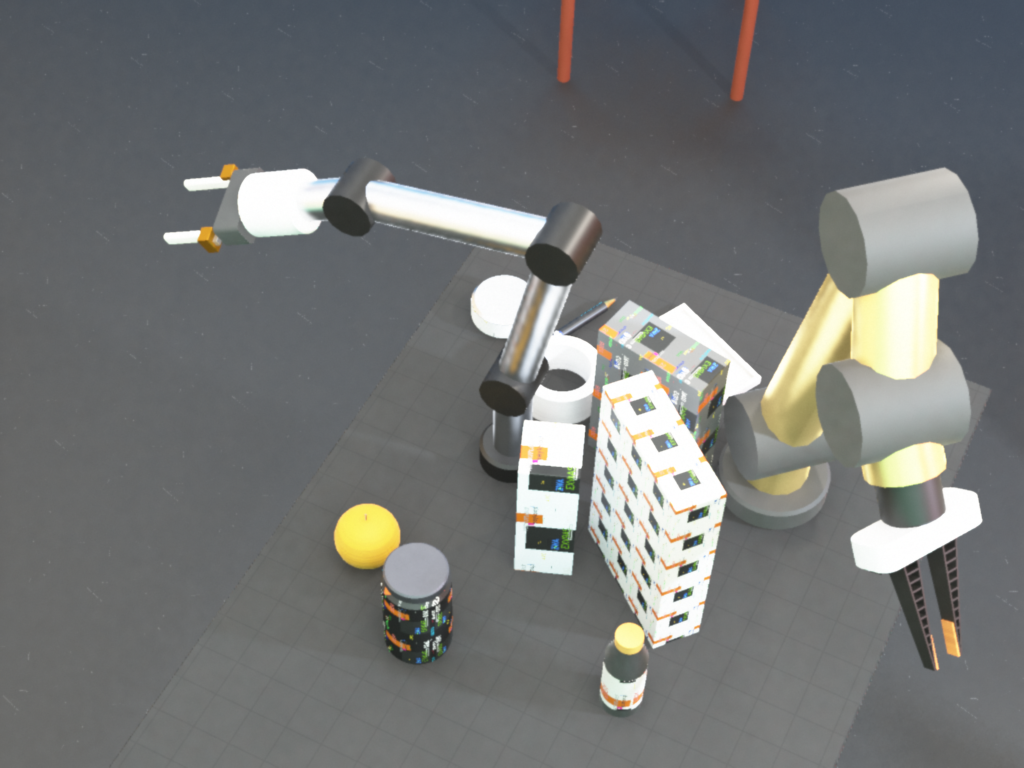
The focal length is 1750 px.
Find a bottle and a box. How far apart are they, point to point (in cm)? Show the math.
Bottle: pixel (624, 672), depth ≈ 184.4 cm
Box: pixel (548, 496), depth ≈ 191.3 cm
Offset in the image plane ≈ 19.7 cm
Depth offset = 191.3 − 184.4 = 6.9 cm
Straight-line distance = √(offset in the image plane² + depth offset²) = √(19.7² + 6.9²) = 20.9 cm
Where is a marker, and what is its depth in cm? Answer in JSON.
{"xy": [584, 318], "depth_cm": 226.1}
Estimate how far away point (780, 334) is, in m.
2.269
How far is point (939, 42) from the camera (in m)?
3.945
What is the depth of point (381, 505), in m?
2.088
